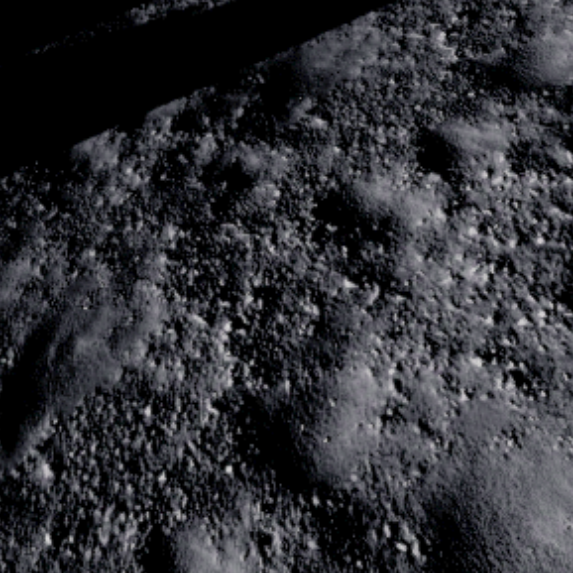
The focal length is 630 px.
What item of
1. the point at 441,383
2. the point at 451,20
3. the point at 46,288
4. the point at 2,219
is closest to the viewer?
the point at 441,383

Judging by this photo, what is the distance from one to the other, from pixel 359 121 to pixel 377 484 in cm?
385

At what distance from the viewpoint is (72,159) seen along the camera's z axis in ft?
26.5

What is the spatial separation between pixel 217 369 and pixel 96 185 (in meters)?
3.39

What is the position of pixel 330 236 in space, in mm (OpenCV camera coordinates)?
(404, -409, 5487)

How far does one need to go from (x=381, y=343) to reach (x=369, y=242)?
1.06m

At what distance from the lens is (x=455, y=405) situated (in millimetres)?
3945

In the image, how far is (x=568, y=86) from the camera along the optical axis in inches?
218

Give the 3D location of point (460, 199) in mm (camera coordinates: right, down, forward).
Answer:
(1461, -709, 5154)

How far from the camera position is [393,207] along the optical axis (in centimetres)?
541

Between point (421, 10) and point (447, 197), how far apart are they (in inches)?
131

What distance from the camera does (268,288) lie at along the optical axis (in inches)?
212

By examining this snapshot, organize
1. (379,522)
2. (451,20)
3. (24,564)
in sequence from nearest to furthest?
(379,522)
(24,564)
(451,20)

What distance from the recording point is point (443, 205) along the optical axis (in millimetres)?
5194

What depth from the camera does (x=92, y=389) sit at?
5.41 metres

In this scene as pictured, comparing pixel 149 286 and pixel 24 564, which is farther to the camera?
pixel 149 286

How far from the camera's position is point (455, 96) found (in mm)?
6110

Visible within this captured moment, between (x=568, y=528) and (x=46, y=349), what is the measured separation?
15.1 feet

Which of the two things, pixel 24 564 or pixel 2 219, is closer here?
pixel 24 564

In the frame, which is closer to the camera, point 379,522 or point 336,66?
point 379,522

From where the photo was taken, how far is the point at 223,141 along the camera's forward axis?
7.12m

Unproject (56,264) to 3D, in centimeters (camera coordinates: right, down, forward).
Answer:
(-224, -19, 676)

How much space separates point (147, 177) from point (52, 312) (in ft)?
6.02
